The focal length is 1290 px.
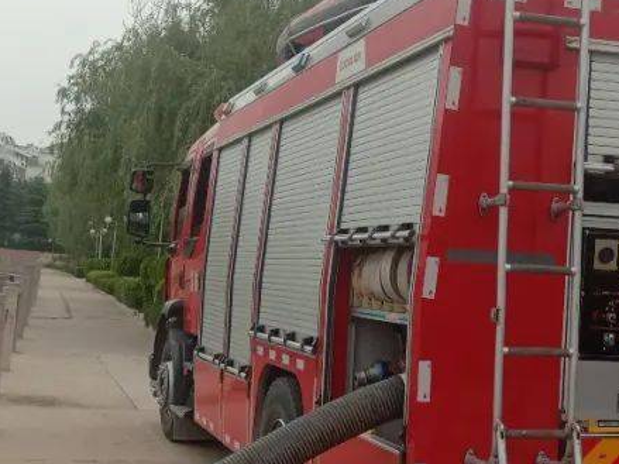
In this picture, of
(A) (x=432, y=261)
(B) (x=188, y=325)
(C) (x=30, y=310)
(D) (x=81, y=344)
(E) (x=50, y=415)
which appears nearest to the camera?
(A) (x=432, y=261)

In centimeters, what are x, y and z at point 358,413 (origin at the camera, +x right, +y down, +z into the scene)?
(20, 72, 509)

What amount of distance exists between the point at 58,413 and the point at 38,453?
269 cm

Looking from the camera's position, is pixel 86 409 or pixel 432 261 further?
pixel 86 409

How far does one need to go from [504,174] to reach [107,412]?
381 inches

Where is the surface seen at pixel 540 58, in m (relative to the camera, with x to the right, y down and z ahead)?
(0.90, -0.67, 5.02)

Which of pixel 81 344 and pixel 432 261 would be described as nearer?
pixel 432 261

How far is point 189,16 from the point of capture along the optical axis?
23071mm

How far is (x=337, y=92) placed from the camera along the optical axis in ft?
21.5

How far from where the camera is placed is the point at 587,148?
509 centimetres

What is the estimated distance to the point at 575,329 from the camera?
503cm

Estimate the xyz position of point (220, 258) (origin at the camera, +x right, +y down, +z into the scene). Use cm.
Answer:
(-63, 20, 931)

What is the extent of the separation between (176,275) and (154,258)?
58.5 feet

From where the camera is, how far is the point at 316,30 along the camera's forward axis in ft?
31.0

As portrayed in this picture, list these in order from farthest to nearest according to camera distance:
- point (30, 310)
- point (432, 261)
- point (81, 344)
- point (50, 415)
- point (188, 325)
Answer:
1. point (30, 310)
2. point (81, 344)
3. point (50, 415)
4. point (188, 325)
5. point (432, 261)

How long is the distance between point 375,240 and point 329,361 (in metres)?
0.89

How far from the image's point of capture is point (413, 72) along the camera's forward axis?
5440 millimetres

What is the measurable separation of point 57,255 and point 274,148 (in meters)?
70.8

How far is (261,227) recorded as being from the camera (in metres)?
8.00

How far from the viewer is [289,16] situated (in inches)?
841

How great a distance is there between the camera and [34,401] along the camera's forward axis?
566 inches

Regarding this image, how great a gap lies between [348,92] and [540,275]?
1732 millimetres

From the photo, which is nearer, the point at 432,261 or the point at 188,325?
the point at 432,261
